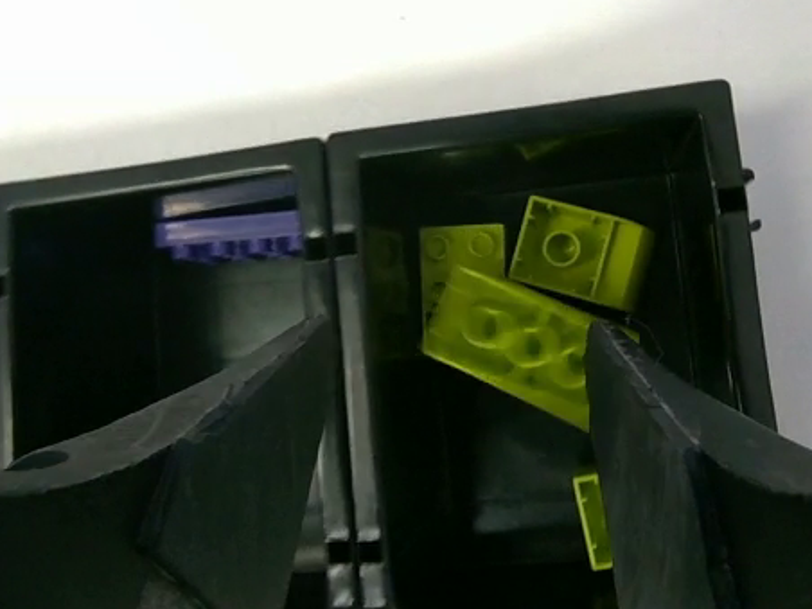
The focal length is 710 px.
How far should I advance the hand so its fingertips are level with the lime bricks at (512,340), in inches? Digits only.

1.7

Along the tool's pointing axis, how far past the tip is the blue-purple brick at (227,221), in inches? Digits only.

3.6

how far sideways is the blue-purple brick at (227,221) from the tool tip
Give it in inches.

3.5 to the left

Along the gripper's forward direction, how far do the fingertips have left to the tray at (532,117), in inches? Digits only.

3.1

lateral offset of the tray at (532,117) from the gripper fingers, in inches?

0.8 to the right

